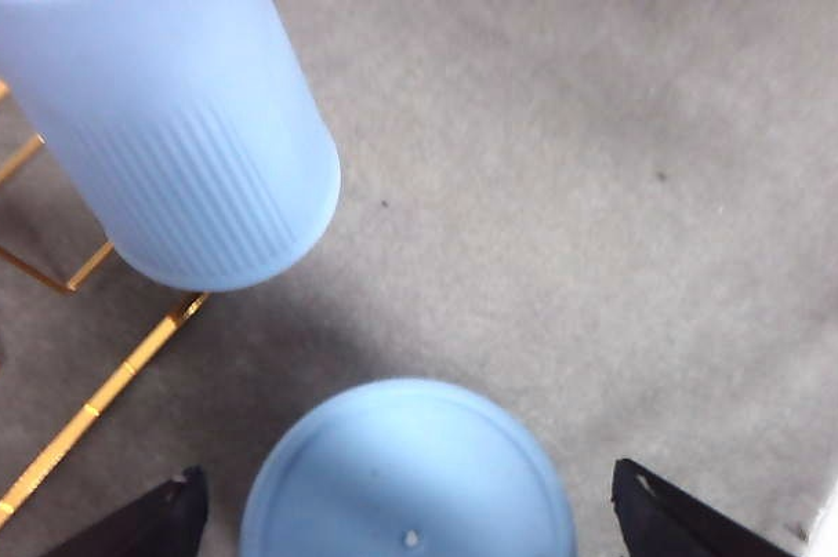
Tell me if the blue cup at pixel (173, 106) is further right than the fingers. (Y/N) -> N
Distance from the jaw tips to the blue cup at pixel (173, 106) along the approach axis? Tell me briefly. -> The blue cup at pixel (173, 106): 1.8 in.
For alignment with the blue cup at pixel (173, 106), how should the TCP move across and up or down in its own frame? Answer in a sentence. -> Shift 2.2 in left and 2.7 in up.
